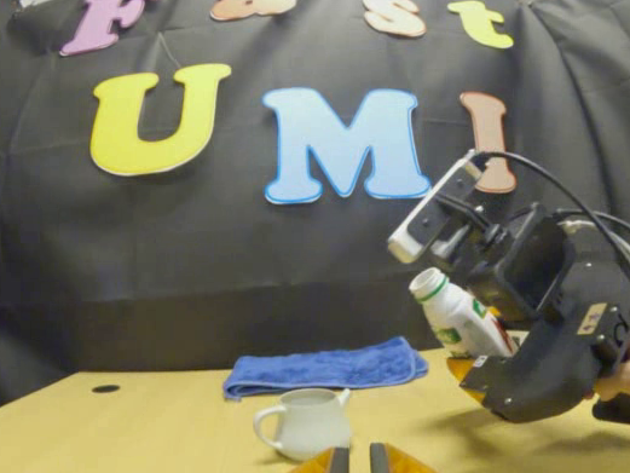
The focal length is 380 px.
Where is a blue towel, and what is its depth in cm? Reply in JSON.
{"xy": [383, 364], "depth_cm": 67.0}
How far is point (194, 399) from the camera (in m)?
0.580
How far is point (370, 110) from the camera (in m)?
0.863
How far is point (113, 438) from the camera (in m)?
0.395
